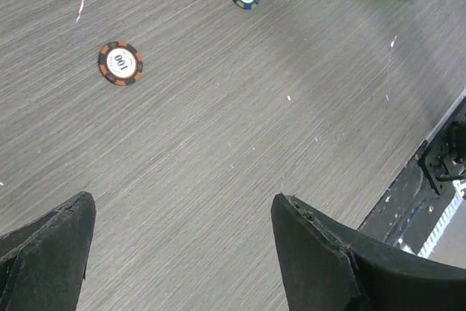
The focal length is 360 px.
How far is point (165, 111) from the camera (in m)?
0.341
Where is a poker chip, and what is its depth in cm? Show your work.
Position in the image: (120, 63)
Opposite edges: (98, 63), (142, 63)
Size in pixels = 142 − 98 = 44 px
Real size ≈ 4.0 cm
Distance from the camera = focal length × real size ÷ size in pixels = 360 × 4.0 ÷ 44 = 32.7 cm
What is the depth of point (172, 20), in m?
0.353
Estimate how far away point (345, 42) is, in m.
0.472
